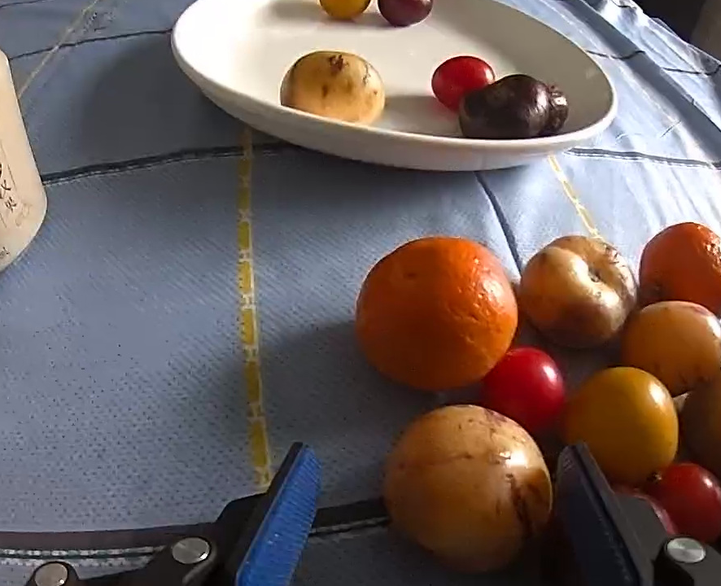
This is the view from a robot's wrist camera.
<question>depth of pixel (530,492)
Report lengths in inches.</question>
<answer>4.2 inches</answer>
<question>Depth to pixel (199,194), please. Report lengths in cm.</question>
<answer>20.3 centimetres</answer>
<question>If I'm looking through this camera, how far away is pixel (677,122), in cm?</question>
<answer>32.6 centimetres</answer>
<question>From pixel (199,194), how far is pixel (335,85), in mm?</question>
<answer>71 millimetres</answer>
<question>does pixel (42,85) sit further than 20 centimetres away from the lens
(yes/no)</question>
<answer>Yes</answer>
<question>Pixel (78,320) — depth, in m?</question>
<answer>0.159 metres</answer>
